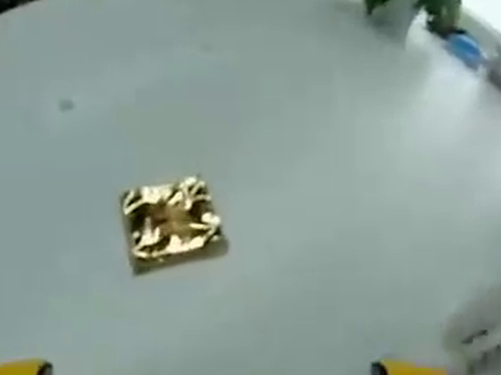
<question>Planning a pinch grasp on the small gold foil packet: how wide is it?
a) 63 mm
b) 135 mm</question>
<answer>a</answer>
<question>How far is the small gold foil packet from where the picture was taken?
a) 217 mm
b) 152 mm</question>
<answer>a</answer>
